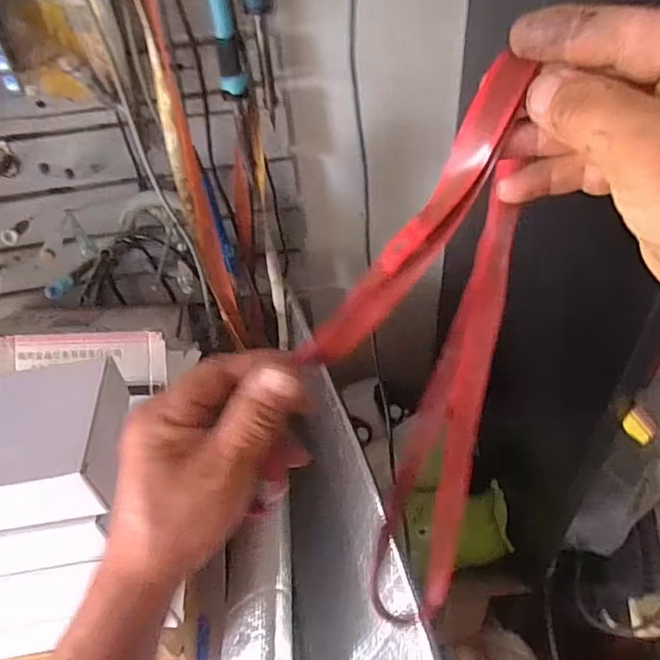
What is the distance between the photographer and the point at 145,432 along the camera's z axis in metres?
0.301

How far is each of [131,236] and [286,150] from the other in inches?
8.63

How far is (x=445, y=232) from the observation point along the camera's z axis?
0.280 meters

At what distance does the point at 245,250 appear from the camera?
0.670m

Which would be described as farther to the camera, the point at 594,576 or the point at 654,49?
the point at 594,576

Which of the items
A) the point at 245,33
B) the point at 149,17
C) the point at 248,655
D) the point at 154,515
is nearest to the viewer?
the point at 154,515

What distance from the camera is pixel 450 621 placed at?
77.3 centimetres

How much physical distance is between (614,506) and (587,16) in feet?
2.103

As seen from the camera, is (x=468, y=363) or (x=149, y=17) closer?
(x=468, y=363)

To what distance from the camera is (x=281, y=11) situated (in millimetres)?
564

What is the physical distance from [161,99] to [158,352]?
0.272m

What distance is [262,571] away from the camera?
61.8cm

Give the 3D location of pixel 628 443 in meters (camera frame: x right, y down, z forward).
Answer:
(0.365, 0.138, 0.685)

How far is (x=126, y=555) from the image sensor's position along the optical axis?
11.51 inches

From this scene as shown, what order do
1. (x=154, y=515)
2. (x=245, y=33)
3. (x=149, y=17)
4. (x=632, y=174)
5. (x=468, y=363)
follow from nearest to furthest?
(x=632, y=174) → (x=154, y=515) → (x=468, y=363) → (x=149, y=17) → (x=245, y=33)

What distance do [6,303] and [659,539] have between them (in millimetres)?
923

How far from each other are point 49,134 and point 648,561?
0.896 m

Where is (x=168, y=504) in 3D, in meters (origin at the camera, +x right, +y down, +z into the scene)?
(-0.085, 0.091, 0.293)

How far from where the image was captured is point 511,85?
251 millimetres

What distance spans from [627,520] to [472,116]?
0.638 m

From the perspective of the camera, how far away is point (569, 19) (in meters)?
0.229

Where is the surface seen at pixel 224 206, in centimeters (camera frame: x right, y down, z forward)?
(-11.8, -13.7, 62.5)
